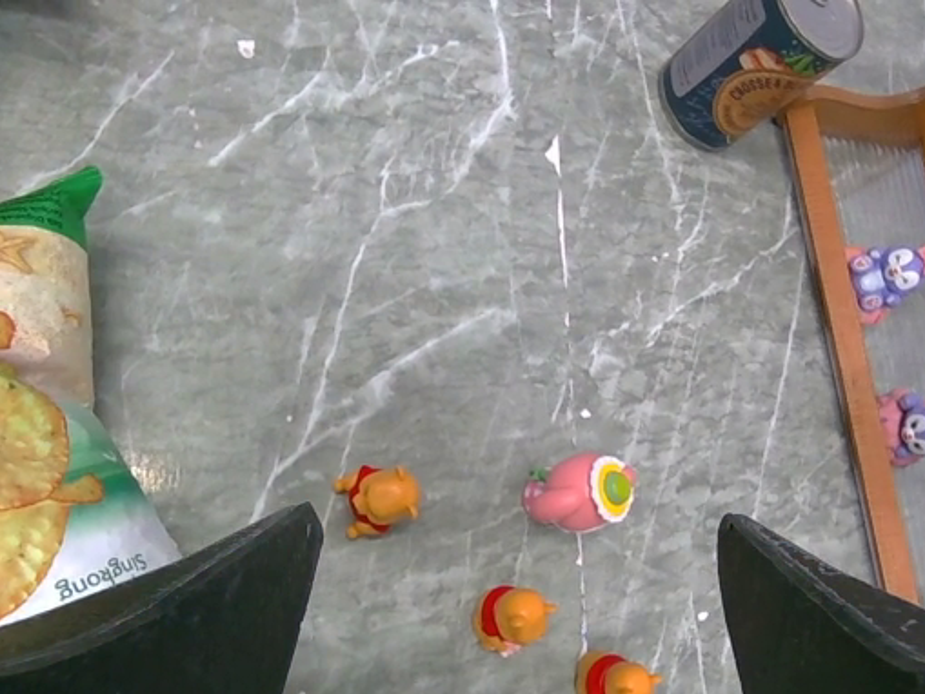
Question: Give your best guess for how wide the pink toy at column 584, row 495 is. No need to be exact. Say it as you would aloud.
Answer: four centimetres

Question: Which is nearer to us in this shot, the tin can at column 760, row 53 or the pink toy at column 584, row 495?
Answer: the pink toy

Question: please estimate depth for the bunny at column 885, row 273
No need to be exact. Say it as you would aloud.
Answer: fifty-one centimetres

